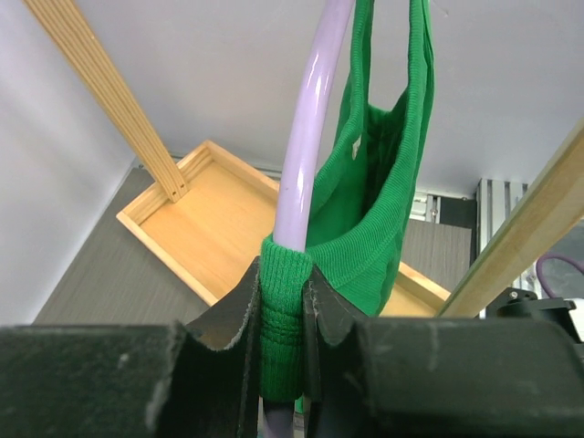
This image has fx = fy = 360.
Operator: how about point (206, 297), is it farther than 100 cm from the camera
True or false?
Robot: False
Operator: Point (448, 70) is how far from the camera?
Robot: 50.3 cm
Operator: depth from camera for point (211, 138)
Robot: 77.5 cm
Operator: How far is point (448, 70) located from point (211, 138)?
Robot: 48.2 cm
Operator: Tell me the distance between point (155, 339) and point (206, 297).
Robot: 55.8 cm
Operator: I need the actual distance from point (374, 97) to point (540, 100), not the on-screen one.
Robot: 23.5 cm
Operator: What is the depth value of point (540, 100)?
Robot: 50.5 cm
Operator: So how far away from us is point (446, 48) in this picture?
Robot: 47.8 cm
